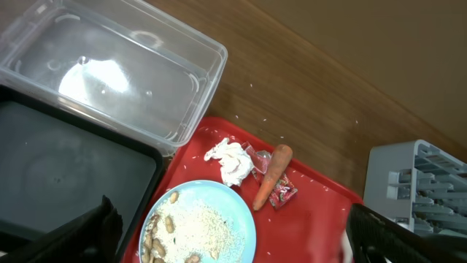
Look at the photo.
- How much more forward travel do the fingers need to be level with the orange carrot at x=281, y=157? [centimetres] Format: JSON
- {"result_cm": 29.5}
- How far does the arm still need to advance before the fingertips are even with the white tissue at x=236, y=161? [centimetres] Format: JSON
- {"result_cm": 27.4}
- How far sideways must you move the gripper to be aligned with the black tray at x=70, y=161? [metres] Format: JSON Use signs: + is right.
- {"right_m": -0.251}
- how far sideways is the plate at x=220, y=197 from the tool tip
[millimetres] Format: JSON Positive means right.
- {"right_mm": -24}
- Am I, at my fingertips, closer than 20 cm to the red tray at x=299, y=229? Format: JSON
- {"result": false}
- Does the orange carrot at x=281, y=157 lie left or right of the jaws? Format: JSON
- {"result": "right"}
